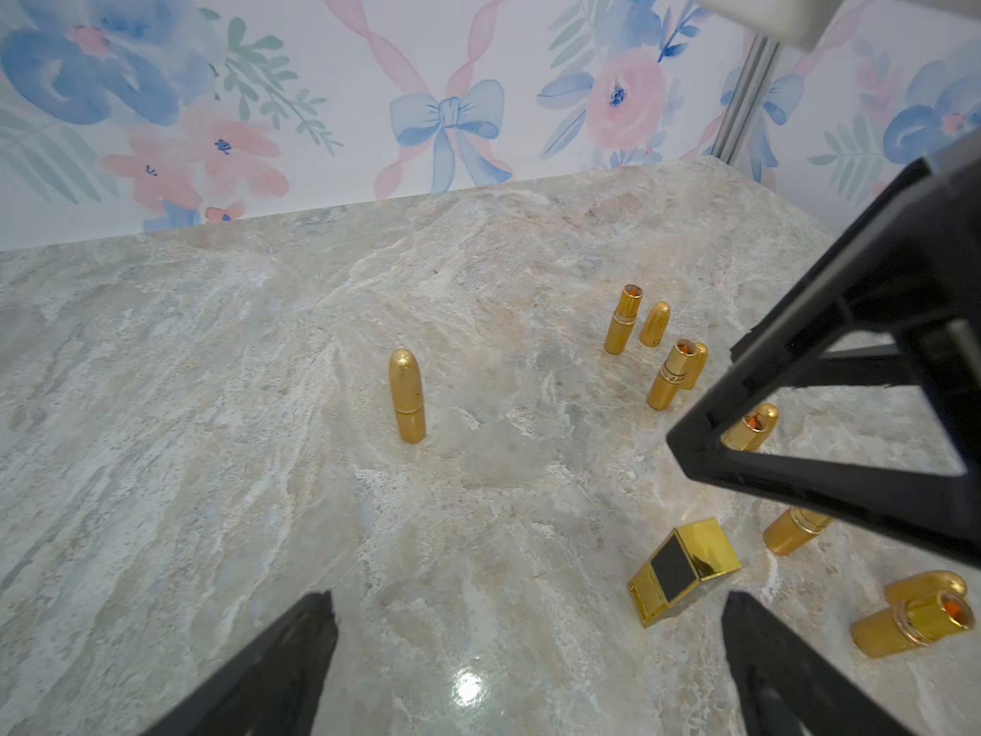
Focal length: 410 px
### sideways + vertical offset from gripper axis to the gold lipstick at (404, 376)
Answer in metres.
It's 0.073 metres left and 0.023 metres down in the gripper's frame.

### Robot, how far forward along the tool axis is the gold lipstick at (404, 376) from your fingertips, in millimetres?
Estimated 153 millimetres.

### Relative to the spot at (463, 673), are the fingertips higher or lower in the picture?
The fingertips are higher in the picture.

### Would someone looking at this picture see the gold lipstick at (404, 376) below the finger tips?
No.

